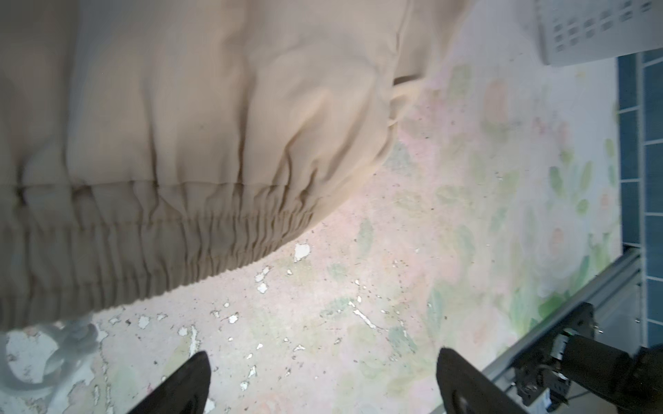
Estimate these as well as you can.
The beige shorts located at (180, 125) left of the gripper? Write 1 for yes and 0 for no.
1
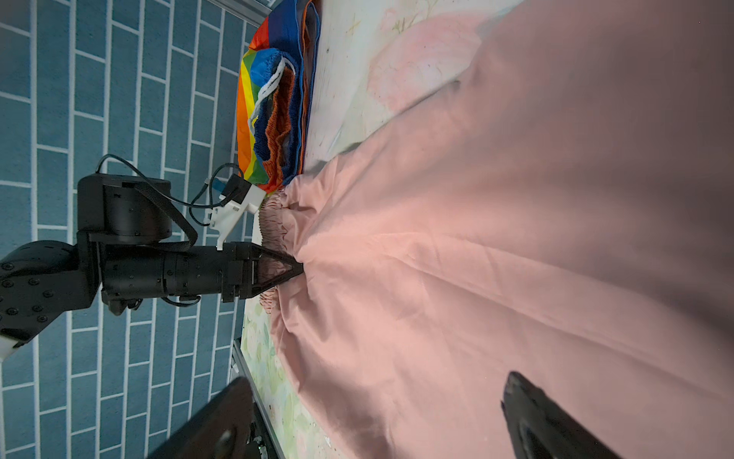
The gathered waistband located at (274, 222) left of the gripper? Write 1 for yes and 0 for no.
1
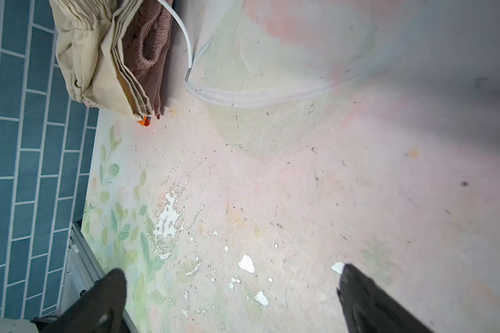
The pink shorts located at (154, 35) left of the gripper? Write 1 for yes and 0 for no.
1
